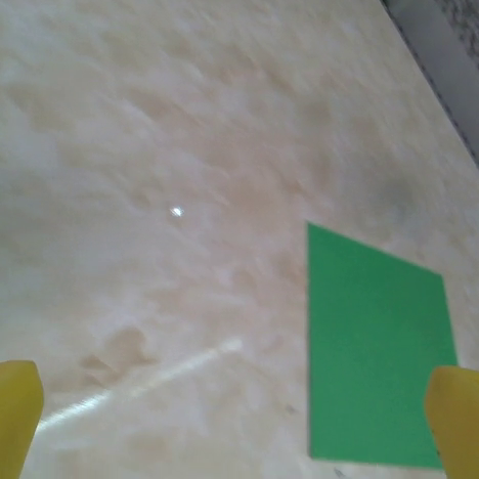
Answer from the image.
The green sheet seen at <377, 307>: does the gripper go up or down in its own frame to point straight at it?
down

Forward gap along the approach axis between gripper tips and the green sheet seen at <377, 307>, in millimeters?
233 millimeters

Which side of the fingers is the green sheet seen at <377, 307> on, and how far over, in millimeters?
right: 131 millimeters

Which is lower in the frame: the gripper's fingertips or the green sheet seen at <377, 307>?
the gripper's fingertips

